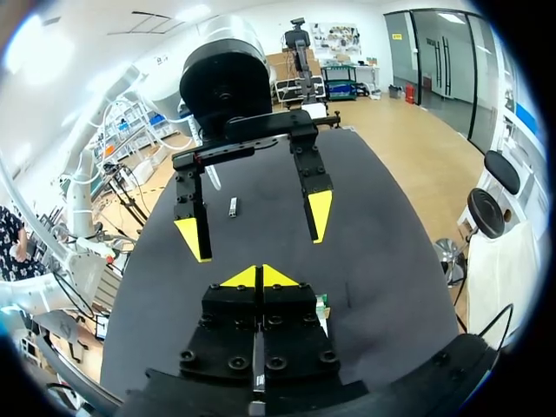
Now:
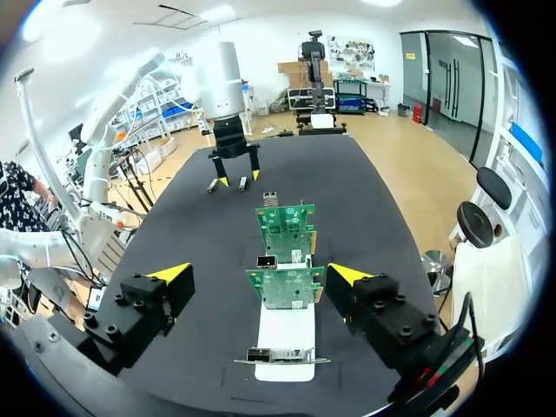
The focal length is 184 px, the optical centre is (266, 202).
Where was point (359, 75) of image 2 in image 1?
[346, 60]
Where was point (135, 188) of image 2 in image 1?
[128, 205]
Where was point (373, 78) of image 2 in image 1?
[360, 62]
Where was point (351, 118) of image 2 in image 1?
[343, 105]
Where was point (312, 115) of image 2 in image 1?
[303, 106]
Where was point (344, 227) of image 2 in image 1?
[363, 257]
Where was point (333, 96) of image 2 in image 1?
[322, 84]
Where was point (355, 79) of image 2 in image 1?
[343, 64]
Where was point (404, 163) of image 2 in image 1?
[403, 147]
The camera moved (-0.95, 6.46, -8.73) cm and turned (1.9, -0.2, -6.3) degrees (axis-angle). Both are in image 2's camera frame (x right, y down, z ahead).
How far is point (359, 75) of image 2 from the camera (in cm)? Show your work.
Match in image 1: (346, 60)
Lens distortion: too large to triangulate
Estimated depth ~ 277.6 cm
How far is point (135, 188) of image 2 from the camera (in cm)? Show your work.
Match in image 1: (128, 205)
Lens distortion: too large to triangulate
Estimated depth ~ 140.4 cm
